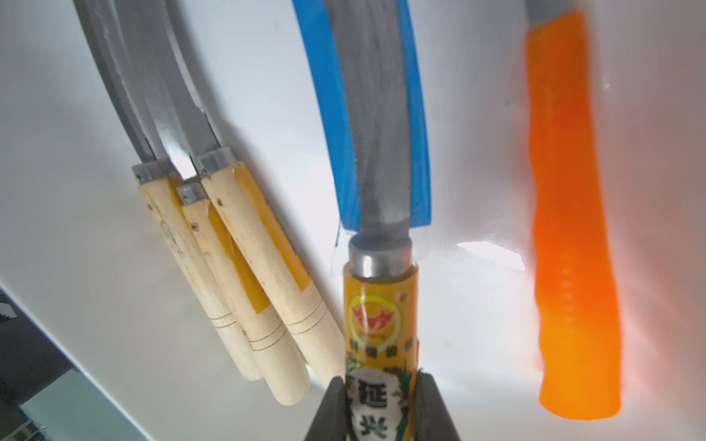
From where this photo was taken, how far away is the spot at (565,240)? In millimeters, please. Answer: I'd estimate 99 mm.
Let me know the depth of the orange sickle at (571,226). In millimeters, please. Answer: The orange sickle at (571,226) sits about 96 mm away.
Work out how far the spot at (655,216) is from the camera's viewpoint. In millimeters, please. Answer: It's about 87 mm away.
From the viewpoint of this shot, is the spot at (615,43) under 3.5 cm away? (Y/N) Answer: N
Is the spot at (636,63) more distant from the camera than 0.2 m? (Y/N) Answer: N
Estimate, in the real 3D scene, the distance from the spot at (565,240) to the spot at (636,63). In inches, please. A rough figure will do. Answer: Just about 2 in.
